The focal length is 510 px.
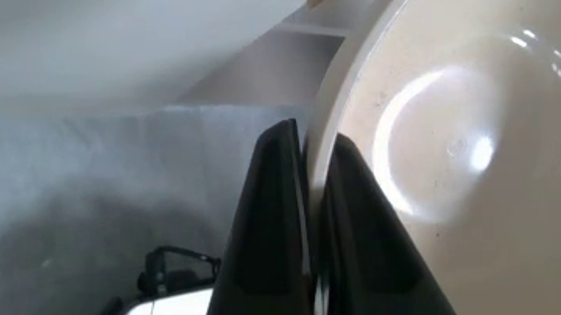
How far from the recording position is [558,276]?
0.542 ft

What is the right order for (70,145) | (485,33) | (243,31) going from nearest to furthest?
1. (485,33)
2. (243,31)
3. (70,145)

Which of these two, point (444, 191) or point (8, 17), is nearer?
point (444, 191)

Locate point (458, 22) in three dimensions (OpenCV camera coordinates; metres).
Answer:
(0.051, -0.038, 0.146)

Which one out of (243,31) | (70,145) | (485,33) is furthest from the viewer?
(70,145)

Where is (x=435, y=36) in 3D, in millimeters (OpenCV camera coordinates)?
(44, -35, 146)

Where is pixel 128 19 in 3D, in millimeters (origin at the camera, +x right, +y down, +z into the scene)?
(-100, -90, 330)

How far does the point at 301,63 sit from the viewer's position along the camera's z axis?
80.8 cm

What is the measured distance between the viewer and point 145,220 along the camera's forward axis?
779mm

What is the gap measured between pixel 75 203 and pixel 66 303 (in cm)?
14.3

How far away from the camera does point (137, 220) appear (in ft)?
2.538

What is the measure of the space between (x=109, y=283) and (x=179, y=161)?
0.705 feet

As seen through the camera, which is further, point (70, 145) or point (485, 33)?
point (70, 145)

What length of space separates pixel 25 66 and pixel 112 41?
3.20 inches

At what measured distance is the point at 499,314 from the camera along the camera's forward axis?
0.538ft

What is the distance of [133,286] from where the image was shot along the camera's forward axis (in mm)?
761

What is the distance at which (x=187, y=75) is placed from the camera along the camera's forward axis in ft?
1.673

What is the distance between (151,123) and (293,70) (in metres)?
0.239

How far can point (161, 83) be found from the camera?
52.0cm

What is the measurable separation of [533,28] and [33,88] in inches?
16.71

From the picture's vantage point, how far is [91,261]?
0.735 meters

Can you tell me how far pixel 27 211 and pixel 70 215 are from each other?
0.059m
